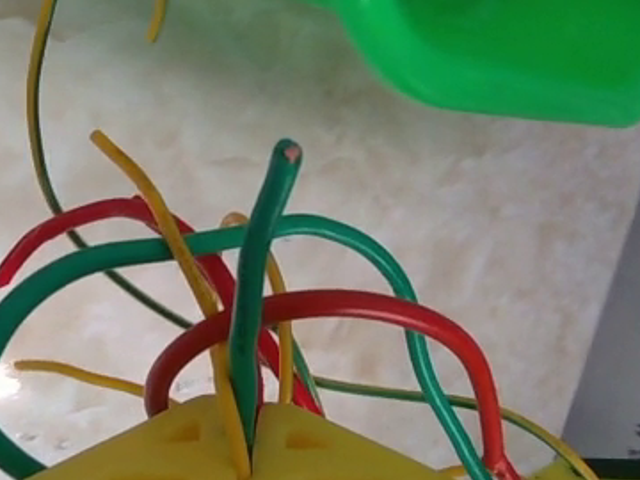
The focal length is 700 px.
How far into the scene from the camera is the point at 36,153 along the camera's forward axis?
21.8cm

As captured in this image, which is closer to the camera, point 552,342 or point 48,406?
point 48,406

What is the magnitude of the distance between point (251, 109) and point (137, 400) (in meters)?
0.13

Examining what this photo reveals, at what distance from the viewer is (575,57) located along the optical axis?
1.089ft

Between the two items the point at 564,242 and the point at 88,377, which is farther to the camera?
the point at 564,242

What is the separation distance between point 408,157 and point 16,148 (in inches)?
8.42

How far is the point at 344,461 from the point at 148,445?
22 mm

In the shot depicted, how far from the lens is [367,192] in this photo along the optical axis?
1.167 ft

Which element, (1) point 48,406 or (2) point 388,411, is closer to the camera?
(1) point 48,406

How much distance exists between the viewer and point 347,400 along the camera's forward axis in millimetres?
395

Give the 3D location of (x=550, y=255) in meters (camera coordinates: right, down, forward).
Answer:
(0.169, 0.010, 0.542)

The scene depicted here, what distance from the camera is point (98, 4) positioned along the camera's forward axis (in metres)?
0.22

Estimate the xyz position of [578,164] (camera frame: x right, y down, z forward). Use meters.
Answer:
(0.188, -0.056, 0.532)

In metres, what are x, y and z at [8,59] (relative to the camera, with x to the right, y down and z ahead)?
(-0.096, -0.055, 0.202)

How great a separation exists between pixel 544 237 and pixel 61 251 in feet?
1.25

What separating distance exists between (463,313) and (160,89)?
28.4 centimetres

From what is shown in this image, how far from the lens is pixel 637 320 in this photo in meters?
0.71

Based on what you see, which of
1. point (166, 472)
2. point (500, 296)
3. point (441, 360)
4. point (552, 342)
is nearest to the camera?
point (166, 472)

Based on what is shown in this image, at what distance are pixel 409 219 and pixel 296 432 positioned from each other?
1.025ft

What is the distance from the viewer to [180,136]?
260 mm

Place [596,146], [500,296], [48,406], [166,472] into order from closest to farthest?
[166,472], [48,406], [500,296], [596,146]

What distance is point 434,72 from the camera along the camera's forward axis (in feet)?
0.65

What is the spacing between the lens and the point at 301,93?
0.985 ft
